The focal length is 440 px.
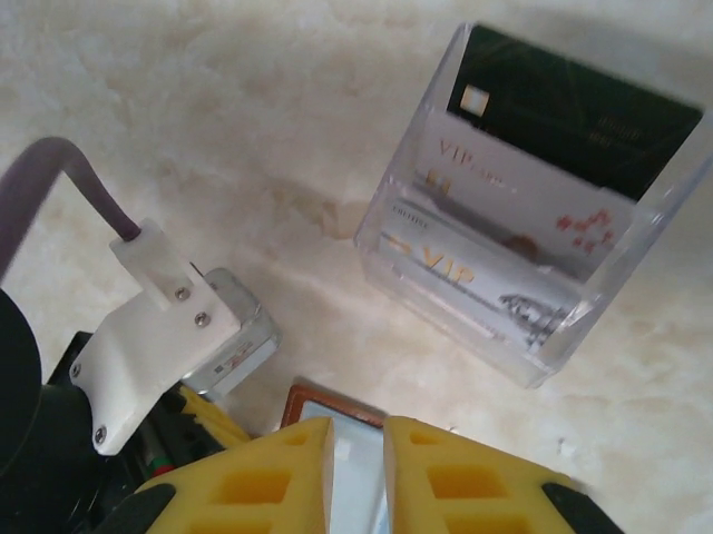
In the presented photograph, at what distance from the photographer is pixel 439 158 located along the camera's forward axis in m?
0.19

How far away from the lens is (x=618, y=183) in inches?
6.44

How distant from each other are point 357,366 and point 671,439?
151 millimetres

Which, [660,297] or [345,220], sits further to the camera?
[345,220]

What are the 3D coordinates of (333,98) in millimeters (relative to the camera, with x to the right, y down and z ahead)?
(-14, -104, 262)

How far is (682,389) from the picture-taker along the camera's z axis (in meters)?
0.19

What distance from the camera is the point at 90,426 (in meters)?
0.16

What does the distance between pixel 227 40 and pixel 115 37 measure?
110 millimetres

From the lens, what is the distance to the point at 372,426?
0.23 m

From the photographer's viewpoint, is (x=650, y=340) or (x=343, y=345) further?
(x=343, y=345)

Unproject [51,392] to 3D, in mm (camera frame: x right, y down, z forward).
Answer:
(-114, 45, 162)

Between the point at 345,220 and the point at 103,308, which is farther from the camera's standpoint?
the point at 103,308

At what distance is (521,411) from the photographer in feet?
0.70

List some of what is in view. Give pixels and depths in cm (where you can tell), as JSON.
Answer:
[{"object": "card holder", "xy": [335, 404], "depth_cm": 24.5}, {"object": "clear tray", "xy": [557, 346]}, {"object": "purple cable", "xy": [36, 176]}, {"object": "beige table", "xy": [224, 90], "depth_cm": 29.3}, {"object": "white bracket", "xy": [157, 323], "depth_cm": 16.8}]

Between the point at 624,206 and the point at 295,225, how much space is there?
17.4 cm

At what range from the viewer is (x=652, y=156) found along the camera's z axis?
0.15m

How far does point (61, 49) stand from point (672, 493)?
0.50 m

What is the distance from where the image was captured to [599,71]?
150 millimetres
